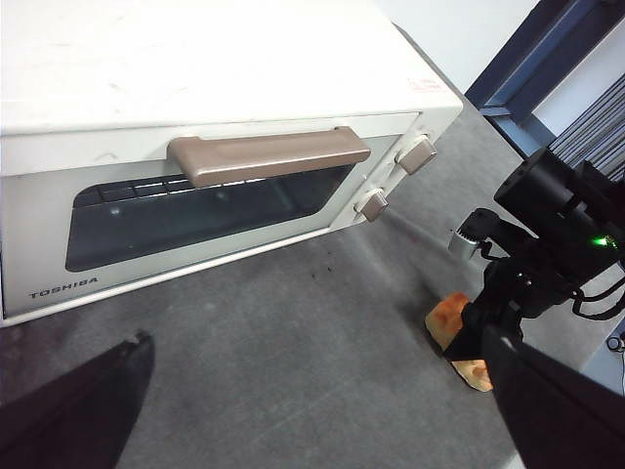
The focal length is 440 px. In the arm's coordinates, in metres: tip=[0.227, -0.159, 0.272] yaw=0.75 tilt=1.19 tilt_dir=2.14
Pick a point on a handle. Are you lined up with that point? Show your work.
Handle: at (227, 160)
Going straight down, the gripper lands: below the picture
Error right in the picture ≈ -0.034 m
Error up in the picture ≈ 0.123 m
Picture right, in the arm's axes = (cos(yaw), sin(yaw)) = (cos(0.75), sin(0.75)) = (0.732, 0.682)
Picture up, in the arm's axes = (-sin(yaw), cos(yaw)) = (-0.682, 0.732)
Move = error right × picture right + error up × picture up = -0.034 × (0.732, 0.682) + 0.123 × (-0.682, 0.732) = (-0.109, 0.067) m
Goal = tip + move = (0.227, -0.159) + (-0.109, 0.067) = (0.118, -0.092) m
Length of the move = √((-0.109)² + 0.067²) = 0.128 m
Lined up (within 0.02 m)? 0.128 ≥ 0.02, so no
